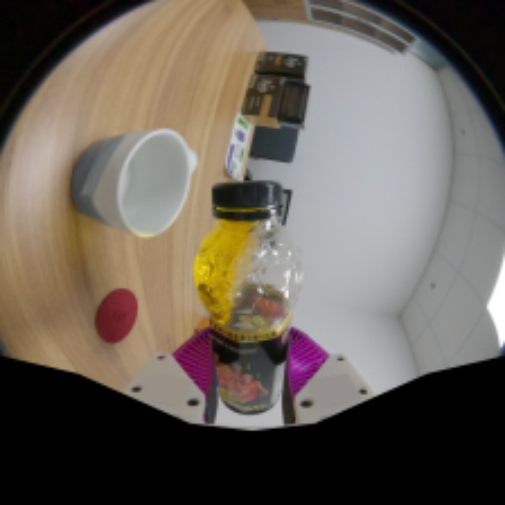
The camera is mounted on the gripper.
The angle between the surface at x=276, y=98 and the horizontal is 85°.
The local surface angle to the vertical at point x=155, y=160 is 8°.
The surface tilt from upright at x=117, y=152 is 1°.
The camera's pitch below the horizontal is 9°.
